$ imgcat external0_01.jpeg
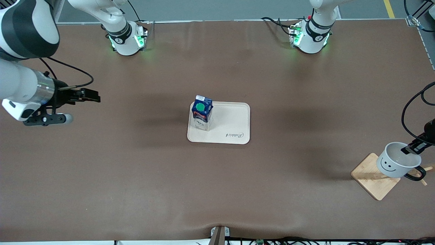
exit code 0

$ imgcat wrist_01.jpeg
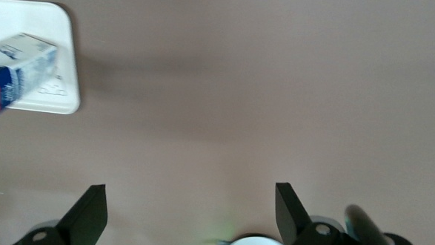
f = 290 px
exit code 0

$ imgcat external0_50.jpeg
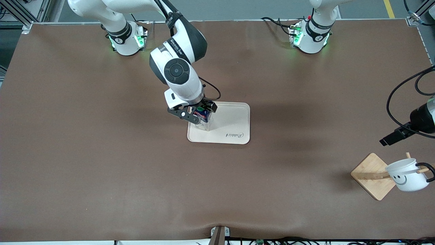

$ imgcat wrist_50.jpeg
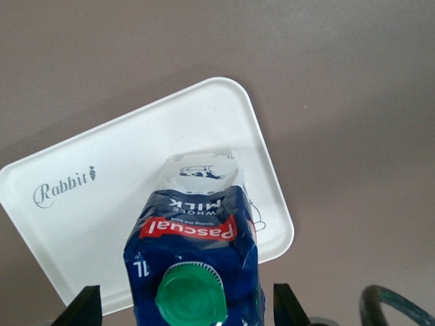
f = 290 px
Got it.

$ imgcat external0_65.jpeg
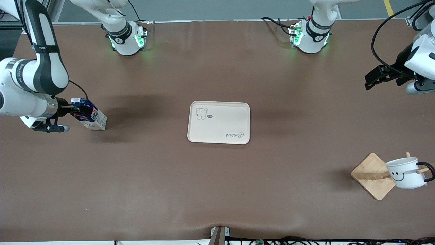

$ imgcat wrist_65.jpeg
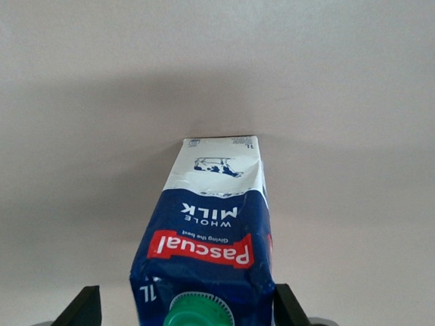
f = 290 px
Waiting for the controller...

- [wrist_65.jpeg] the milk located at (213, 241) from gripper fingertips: 38 mm
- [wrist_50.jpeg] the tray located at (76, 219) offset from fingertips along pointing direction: 184 mm
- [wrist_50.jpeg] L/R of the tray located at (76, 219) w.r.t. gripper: left
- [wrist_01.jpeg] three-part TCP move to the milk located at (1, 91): left: 294 mm, up: 19 mm and forward: 261 mm
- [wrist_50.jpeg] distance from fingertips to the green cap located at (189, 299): 28 mm
